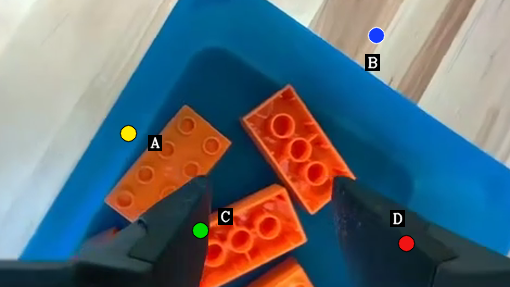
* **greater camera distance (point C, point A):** Point A.
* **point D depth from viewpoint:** 0.068 metres.
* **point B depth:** 0.215 metres.
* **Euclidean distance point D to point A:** 0.139 metres.
